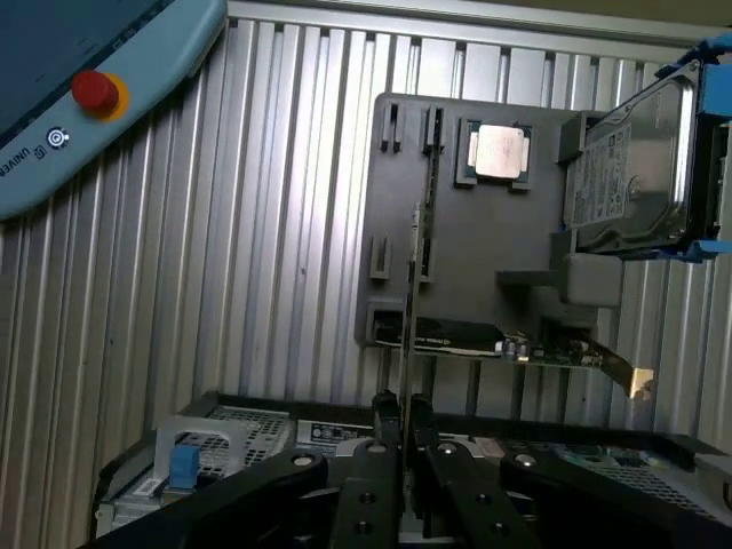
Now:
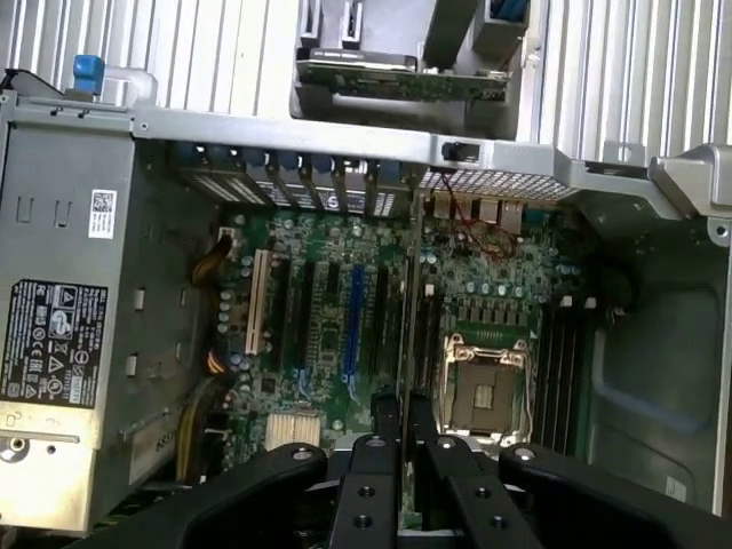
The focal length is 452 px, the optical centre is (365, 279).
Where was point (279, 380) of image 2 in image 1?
out of view
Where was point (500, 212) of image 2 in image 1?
hidden
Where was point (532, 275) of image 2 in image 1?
hidden
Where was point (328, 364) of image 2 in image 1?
out of view
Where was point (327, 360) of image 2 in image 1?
out of view
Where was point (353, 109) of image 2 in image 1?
hidden
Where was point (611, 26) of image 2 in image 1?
hidden
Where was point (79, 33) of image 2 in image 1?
[134, 256]
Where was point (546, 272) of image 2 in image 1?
hidden
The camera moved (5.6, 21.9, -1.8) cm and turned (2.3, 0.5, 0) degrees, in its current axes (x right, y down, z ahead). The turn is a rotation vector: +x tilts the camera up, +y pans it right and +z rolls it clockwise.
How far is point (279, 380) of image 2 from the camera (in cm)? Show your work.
Same point in image 1: out of view, so can't triangulate
Estimated depth ≈ 38.0 cm
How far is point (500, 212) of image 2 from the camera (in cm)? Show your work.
Same point in image 1: hidden, so can't triangulate
Estimated depth ≈ 35.8 cm
